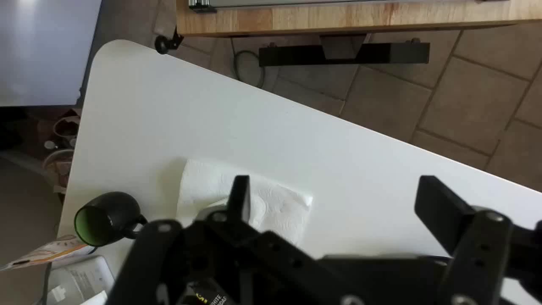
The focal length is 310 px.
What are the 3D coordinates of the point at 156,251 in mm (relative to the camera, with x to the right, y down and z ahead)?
(-36, 30, 96)

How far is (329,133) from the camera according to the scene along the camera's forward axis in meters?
0.61

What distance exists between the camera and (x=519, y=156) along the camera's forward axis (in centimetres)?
120.2

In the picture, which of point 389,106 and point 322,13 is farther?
point 389,106

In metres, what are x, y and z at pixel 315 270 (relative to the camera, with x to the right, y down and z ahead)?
(0.011, 0.030, 0.080)

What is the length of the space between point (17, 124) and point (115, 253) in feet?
4.96

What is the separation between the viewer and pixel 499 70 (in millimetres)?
1163

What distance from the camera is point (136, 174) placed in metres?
0.72

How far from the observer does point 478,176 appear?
56.8 cm

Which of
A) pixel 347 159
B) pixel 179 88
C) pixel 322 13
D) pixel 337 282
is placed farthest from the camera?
pixel 179 88

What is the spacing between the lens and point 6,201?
61.03 inches

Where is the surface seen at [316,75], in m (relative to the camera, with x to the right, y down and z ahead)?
(0.181, -0.328, 1.303)

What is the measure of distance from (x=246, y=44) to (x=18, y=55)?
35.69 inches

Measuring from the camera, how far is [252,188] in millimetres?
660

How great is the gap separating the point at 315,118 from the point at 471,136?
92.7 centimetres

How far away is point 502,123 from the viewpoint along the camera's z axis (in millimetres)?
1193

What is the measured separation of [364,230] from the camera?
2.074 ft

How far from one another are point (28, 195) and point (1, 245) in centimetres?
35.7

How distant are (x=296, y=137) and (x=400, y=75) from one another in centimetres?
81.4

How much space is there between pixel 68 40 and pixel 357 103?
1.31m

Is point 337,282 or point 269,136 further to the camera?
point 269,136

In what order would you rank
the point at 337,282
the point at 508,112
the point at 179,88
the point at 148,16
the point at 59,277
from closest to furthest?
the point at 337,282, the point at 179,88, the point at 59,277, the point at 508,112, the point at 148,16

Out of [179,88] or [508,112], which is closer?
[179,88]
